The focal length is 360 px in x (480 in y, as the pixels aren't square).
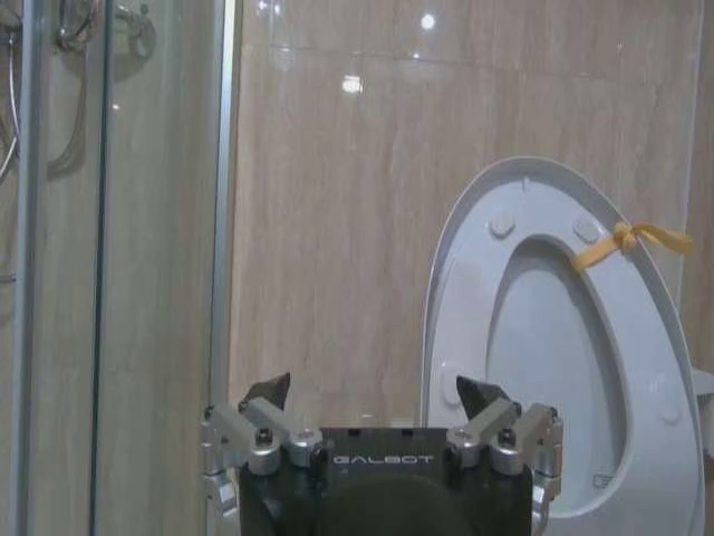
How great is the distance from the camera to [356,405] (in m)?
0.827

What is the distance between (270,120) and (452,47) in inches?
17.18

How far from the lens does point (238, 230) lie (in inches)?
32.56

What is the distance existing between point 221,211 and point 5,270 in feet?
1.636

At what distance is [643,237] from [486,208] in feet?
0.765

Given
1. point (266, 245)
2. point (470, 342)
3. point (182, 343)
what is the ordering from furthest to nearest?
point (266, 245), point (182, 343), point (470, 342)

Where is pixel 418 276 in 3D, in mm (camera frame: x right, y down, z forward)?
(130, 4, 824)

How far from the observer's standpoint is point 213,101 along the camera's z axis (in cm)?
77.1

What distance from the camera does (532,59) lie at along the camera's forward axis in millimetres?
822

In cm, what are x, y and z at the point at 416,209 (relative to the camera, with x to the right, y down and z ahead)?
(12.4, -11.1, 82.3)

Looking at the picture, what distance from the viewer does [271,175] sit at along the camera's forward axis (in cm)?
83.0

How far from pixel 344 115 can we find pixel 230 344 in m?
0.473

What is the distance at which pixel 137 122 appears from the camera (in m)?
0.790

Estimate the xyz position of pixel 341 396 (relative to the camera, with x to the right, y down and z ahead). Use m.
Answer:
(-0.046, 0.210, 0.827)

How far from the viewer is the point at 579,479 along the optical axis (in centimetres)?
55.2

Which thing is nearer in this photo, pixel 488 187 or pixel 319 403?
pixel 488 187

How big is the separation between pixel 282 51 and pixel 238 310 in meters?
0.463

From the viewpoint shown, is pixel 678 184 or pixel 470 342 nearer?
pixel 470 342

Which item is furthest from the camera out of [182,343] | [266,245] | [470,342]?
[266,245]

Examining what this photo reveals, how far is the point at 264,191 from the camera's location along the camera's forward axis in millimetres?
830

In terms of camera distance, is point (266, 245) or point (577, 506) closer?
point (577, 506)

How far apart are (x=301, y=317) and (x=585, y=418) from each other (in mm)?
561

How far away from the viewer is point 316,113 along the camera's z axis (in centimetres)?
83.0
